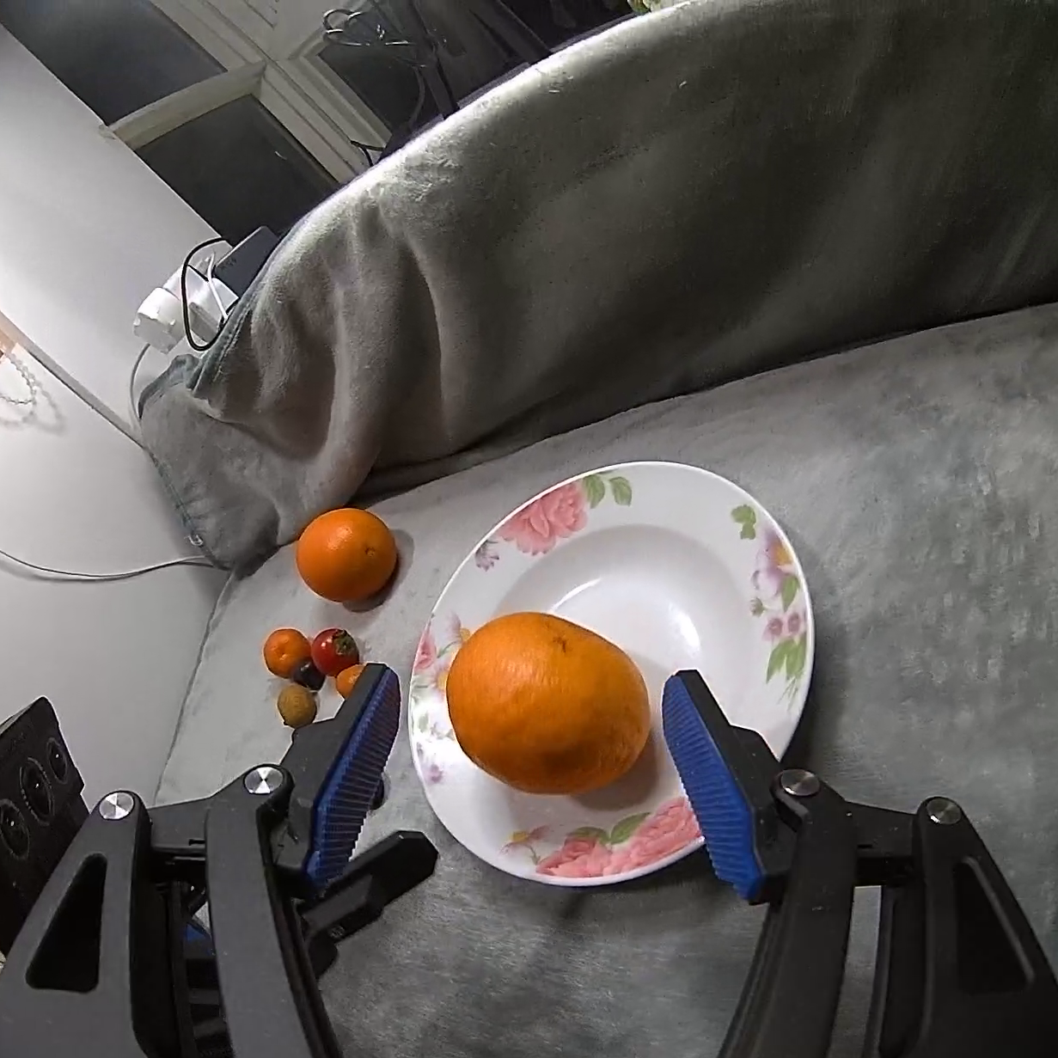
Is the large orange at (547, 704) less than 0.13 m wide?
Answer:
Yes.
How must the large orange at (547, 704) translate in the camera frame (left/right, up/down, forward/back) to arrive where the white flowered plate at (662, 556) is?
Answer:
Right 0.053 m / up 0.041 m / forward 0.075 m.
